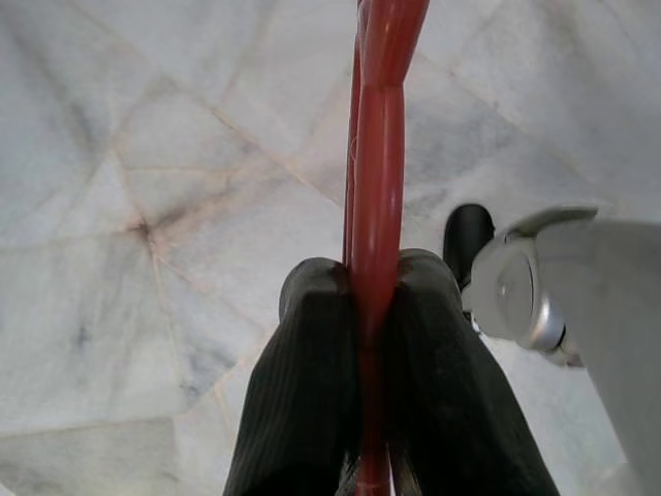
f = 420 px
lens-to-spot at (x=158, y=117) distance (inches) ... 25.1
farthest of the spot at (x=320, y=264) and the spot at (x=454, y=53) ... spot at (x=454, y=53)
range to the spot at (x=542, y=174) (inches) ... 23.3
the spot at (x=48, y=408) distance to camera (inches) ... 27.6
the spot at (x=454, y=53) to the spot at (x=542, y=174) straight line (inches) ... 8.4
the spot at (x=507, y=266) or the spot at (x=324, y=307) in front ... spot at (x=324, y=307)
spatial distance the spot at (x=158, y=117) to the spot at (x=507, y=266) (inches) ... 22.0
